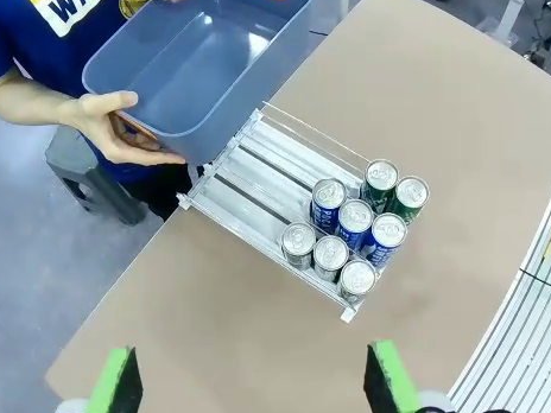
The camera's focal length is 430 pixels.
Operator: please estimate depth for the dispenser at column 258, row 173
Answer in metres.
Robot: About 0.80 metres from the camera.
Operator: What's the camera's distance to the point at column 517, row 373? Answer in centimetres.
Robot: I'd say 76 centimetres.
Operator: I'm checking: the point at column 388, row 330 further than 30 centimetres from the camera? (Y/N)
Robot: Y.
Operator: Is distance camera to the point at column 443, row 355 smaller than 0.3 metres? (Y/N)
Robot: N.
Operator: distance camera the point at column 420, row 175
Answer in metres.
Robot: 0.78 metres or so.
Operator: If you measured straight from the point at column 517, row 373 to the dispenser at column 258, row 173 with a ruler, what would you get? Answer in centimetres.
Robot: That's roughly 68 centimetres.
